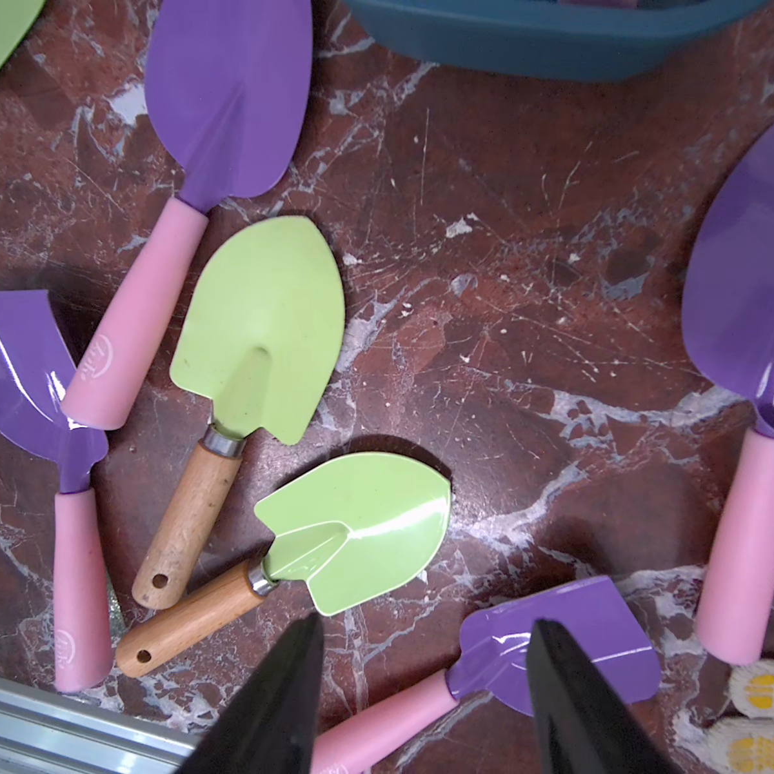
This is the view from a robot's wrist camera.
To touch the glossy purple shovel at (x=0, y=329), the robot must shift its gripper 20.5 centimetres left, 1.9 centimetres up and 13.5 centimetres forward.
